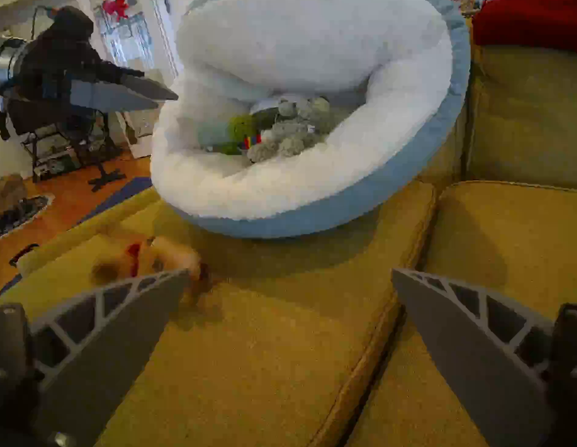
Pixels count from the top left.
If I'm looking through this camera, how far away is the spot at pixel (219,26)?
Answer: 35.4 centimeters
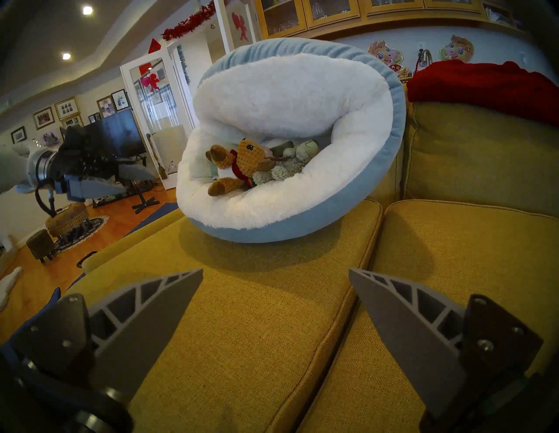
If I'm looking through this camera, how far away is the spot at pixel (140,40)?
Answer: 260.5 centimeters
